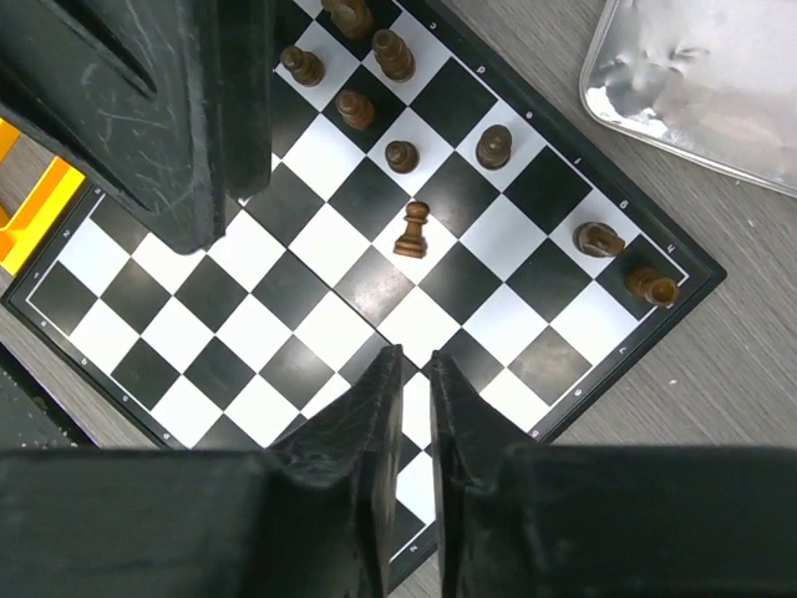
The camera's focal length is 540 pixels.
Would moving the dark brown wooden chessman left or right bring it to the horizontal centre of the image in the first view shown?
left
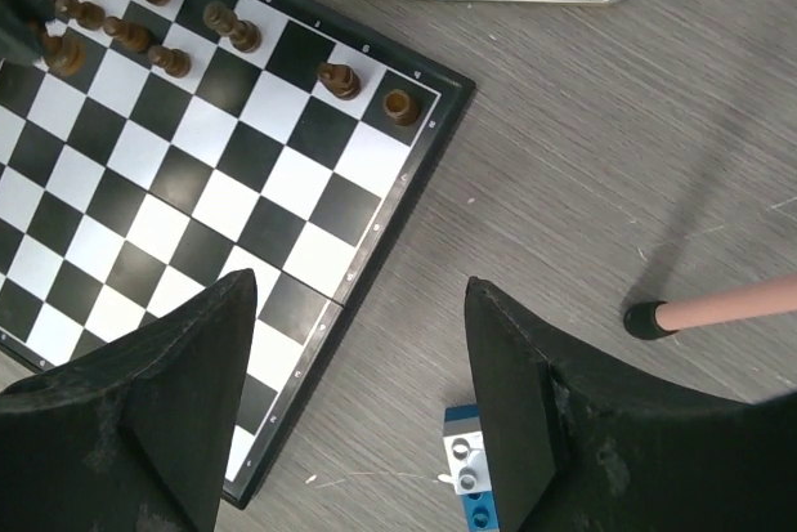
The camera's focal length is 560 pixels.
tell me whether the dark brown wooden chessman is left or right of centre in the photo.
left
